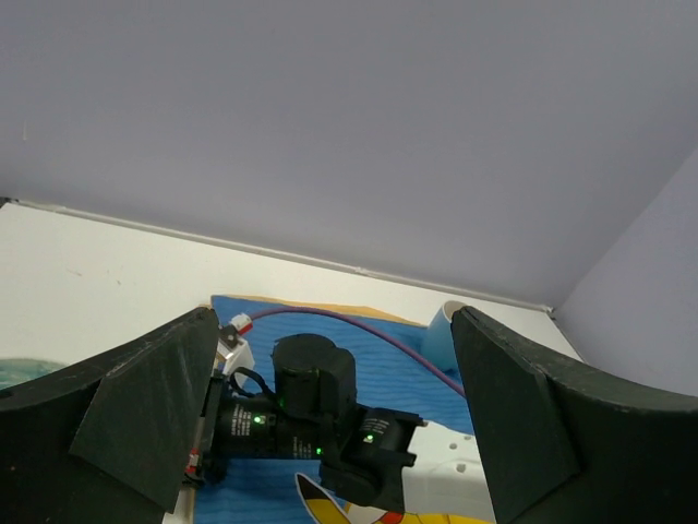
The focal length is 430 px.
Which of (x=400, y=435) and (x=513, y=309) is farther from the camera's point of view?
(x=513, y=309)

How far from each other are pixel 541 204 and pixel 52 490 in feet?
3.03

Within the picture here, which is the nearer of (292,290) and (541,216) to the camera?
(292,290)

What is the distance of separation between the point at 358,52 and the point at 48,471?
0.67 meters

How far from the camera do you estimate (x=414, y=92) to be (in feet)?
2.23

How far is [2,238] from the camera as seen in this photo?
1.885 ft

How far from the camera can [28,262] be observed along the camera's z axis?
56.0 cm

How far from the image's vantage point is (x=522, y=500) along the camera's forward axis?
0.305 ft

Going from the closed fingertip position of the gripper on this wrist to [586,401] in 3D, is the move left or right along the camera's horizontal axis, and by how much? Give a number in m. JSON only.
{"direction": "right", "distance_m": 0.044}

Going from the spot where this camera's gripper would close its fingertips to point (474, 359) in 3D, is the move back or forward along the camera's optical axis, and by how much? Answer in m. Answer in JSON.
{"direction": "back", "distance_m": 0.022}

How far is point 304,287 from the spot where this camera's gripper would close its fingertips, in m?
0.60

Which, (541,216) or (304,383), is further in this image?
(541,216)

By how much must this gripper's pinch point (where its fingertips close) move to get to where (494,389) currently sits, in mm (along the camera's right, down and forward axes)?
(43, 15, -38)

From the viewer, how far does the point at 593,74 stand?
71.4 cm

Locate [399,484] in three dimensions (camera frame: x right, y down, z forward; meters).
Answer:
(0.040, 0.182, 0.358)

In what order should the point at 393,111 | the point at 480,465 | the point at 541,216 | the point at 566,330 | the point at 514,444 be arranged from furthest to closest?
the point at 566,330
the point at 541,216
the point at 393,111
the point at 480,465
the point at 514,444

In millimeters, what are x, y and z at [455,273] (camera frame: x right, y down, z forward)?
(229, 11, 945)

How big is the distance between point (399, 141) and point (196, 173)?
34.4 centimetres

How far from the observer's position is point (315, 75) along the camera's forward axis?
0.64 metres

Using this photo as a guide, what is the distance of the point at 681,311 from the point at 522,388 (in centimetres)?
94.2

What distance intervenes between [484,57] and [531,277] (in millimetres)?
529

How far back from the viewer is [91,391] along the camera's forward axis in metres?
0.08

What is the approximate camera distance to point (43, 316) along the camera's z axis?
506mm

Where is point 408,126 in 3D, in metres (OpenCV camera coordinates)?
(0.095, -0.238, 0.714)

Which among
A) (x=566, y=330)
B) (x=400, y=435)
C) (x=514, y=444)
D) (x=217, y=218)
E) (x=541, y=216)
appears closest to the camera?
(x=514, y=444)

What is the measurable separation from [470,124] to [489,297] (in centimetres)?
41.8

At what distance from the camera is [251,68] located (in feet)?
2.03
